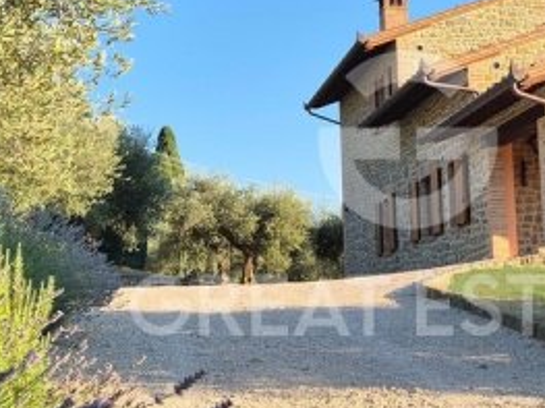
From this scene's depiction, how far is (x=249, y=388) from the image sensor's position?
7.50 m

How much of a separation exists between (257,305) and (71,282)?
428cm

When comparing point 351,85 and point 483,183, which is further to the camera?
point 351,85

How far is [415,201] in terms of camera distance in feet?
72.1

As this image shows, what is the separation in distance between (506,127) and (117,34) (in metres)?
12.7

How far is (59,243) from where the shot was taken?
10308mm

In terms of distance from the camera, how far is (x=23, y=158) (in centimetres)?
722

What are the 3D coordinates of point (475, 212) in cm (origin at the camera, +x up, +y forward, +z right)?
(-16, 1792, 388)

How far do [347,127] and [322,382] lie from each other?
19422 mm

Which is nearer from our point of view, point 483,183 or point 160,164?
point 483,183

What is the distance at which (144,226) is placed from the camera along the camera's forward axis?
99.0ft

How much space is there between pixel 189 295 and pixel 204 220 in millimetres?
13472

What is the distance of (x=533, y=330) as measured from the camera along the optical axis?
30.9 feet

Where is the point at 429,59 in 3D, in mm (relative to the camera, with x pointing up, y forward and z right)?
(3424, 22280, 3732)

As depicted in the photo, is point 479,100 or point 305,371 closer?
point 305,371

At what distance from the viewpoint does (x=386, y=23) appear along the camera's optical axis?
2473 cm

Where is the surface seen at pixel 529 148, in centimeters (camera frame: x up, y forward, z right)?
(106, 1764, 487)

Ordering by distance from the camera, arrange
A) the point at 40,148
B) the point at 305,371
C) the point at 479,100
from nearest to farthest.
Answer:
the point at 40,148, the point at 305,371, the point at 479,100

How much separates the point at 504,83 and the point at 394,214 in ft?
28.1

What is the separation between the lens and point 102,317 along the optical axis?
12.0 meters

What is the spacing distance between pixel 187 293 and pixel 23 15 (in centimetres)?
1057

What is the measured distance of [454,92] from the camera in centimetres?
1904

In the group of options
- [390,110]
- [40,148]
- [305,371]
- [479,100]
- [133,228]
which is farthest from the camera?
[133,228]
